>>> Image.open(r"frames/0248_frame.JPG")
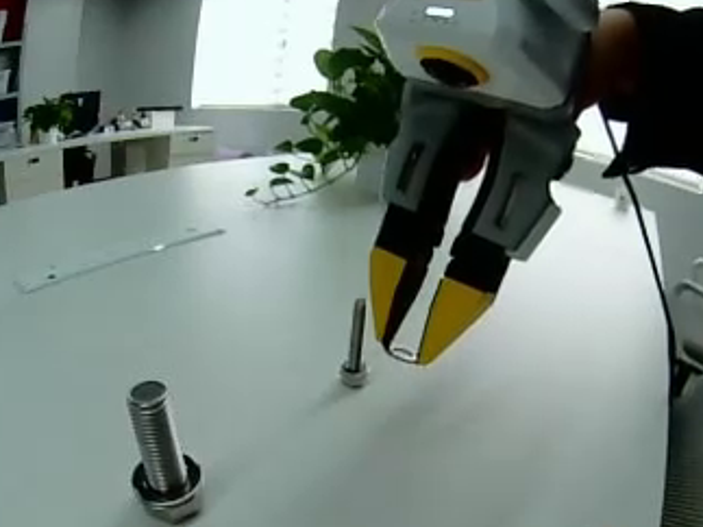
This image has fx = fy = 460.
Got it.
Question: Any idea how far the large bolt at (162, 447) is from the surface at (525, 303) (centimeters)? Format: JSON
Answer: {"answer_cm": 41.5}

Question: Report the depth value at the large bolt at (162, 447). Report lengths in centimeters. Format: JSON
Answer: {"answer_cm": 17.6}

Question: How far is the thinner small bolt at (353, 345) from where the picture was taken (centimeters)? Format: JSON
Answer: {"answer_cm": 29.9}

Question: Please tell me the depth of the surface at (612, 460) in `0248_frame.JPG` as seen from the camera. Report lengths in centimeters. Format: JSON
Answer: {"answer_cm": 24.4}

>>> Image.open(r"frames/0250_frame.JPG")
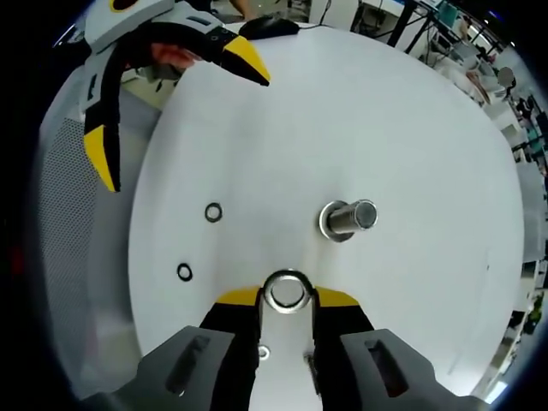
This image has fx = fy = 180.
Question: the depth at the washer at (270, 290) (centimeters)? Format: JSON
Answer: {"answer_cm": 12.3}

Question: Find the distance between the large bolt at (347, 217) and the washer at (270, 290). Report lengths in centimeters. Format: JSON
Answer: {"answer_cm": 7.5}

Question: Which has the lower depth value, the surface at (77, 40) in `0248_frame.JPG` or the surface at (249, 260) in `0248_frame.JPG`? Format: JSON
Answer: {"answer": "surface at (249, 260) in `0248_frame.JPG`"}

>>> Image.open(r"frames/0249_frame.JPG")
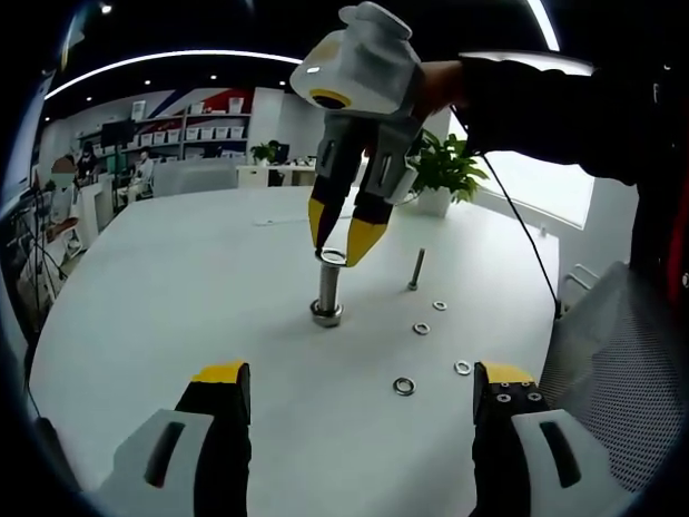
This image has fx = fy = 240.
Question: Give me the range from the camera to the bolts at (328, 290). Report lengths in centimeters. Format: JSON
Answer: {"answer_cm": 22.9}

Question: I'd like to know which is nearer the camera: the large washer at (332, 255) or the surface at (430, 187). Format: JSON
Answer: {"answer": "large washer at (332, 255)"}

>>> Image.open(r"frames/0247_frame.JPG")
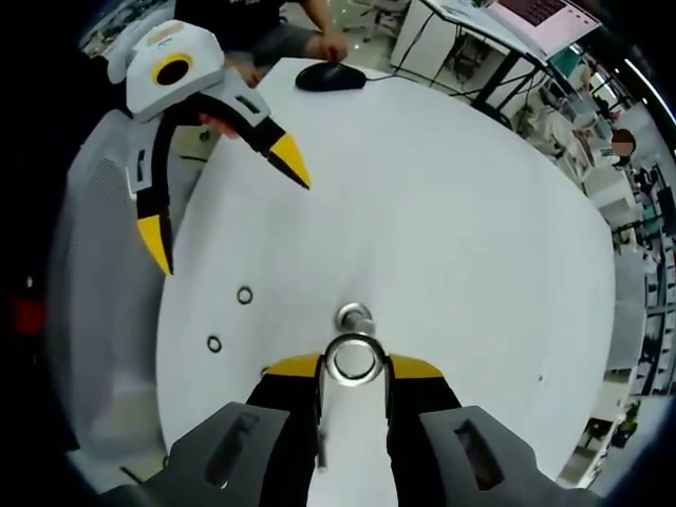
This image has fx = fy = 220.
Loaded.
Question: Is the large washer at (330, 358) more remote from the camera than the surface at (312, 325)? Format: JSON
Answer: {"answer": false}

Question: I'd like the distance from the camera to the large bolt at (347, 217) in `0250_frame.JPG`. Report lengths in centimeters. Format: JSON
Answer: {"answer_cm": 10.9}

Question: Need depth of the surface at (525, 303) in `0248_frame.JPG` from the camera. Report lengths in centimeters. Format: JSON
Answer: {"answer_cm": 48.3}

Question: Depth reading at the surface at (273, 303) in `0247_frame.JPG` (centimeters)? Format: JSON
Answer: {"answer_cm": 21.9}

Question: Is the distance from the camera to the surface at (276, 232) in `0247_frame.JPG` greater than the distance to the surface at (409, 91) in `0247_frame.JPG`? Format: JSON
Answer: {"answer": false}

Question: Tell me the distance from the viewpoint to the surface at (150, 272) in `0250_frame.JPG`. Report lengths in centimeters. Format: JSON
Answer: {"answer_cm": 15.4}

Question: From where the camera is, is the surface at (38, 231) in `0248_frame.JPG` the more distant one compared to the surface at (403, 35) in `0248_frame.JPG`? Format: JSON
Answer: {"answer": true}

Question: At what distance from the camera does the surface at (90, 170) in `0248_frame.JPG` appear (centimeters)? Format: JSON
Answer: {"answer_cm": 336.1}

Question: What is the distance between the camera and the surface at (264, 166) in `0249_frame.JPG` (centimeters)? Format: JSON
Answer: {"answer_cm": 303.2}

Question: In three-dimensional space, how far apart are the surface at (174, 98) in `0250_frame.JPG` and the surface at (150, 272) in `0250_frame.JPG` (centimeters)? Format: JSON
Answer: {"answer_cm": 22.9}

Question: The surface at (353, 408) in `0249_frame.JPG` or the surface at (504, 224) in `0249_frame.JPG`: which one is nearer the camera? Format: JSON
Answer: {"answer": "surface at (353, 408) in `0249_frame.JPG`"}

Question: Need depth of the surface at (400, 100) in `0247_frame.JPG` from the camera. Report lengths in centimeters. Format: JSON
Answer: {"answer_cm": 29.2}

